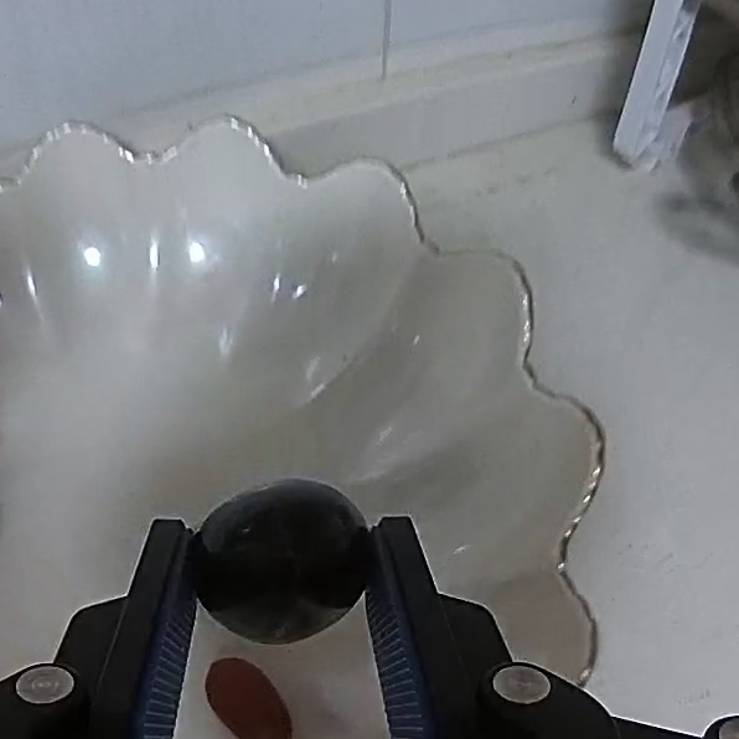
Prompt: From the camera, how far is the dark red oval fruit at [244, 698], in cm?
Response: 20.5 centimeters

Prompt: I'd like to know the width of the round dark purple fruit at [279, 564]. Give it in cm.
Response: 2.9 centimeters

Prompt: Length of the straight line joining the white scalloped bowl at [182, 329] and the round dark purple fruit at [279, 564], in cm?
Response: 19.5 centimeters

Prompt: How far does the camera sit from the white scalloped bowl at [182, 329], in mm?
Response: 297 millimeters

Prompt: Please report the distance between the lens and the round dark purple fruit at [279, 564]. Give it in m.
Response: 0.110 meters

